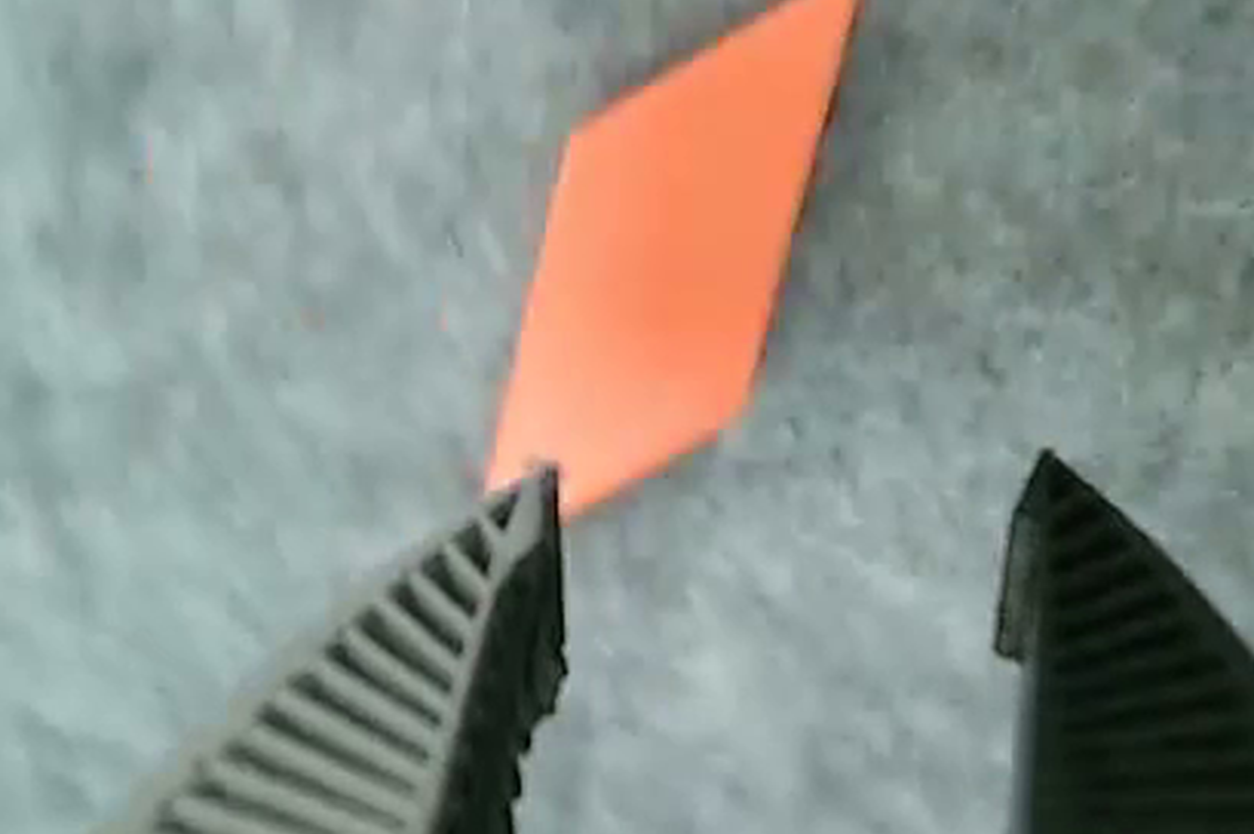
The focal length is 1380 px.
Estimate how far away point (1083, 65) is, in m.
0.147
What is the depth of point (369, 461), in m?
0.159
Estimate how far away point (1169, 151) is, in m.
0.149
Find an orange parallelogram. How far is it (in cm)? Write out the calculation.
Position in the image: (672, 240)
Opposite edges: (554, 194), (787, 259)
Apparent size = sqrt((787 - 554)**2 + (259 - 194)**2) = 242 px
True size ~ 2.5 cm
Distance from the camera = focal length * true size / apparent size = 1380 * 2.5 / 242 = 14.3 cm
